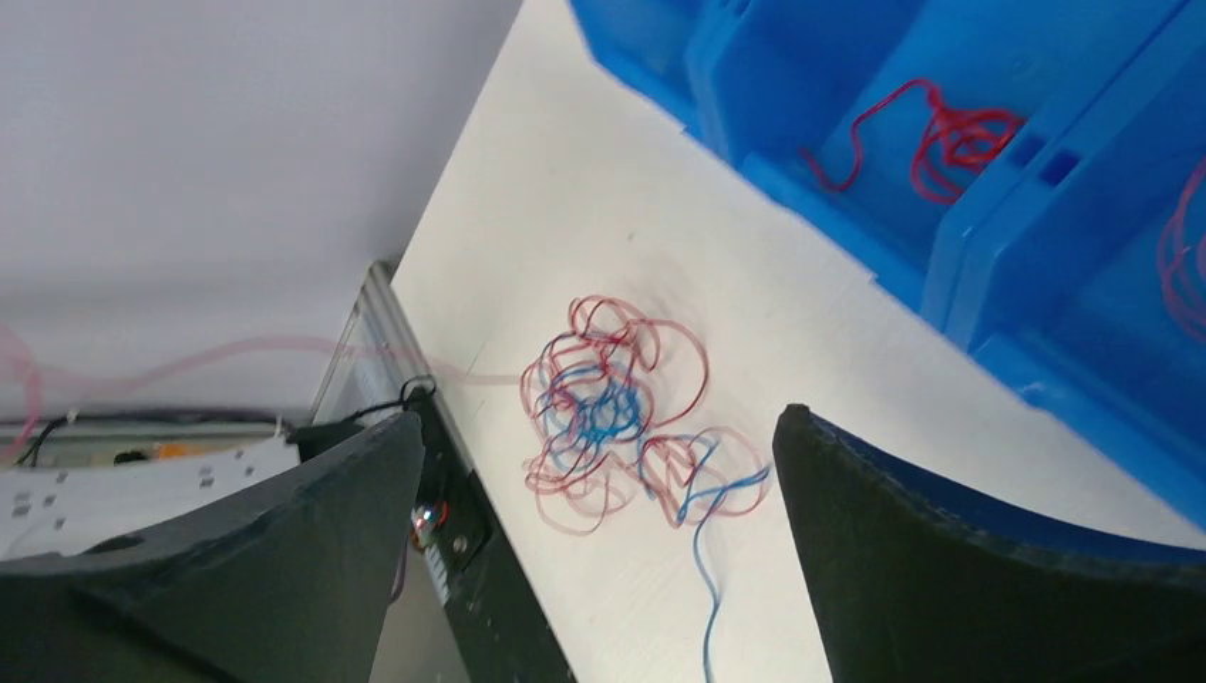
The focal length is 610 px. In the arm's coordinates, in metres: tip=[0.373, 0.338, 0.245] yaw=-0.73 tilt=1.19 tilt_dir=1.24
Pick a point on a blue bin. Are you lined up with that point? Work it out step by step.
Blue bin: pixel (1061, 320)
Where the gripper would land if it went straight down: (912, 422)
Error right in the image ≈ 0.068 m
Error up in the image ≈ 0.043 m
Image right, in the arm's axes = (cos(yaw), sin(yaw)) = (cos(-0.73), sin(-0.73)) = (0.745, -0.667)
Image up, in the arm's axes = (-sin(yaw), cos(yaw)) = (0.667, 0.745)
Move = error right × image right + error up × image up = 0.068 × (0.745, -0.667) + 0.043 × (0.667, 0.745) = (0.079, -0.013) m
New position = tip + move = (0.373, 0.338) + (0.079, -0.013) = (0.452, 0.325) m
Length of the move = √(0.079² + (-0.013)²) = 0.080 m
Lined up (within 0.02 m)? 0.080 ≥ 0.02, so no
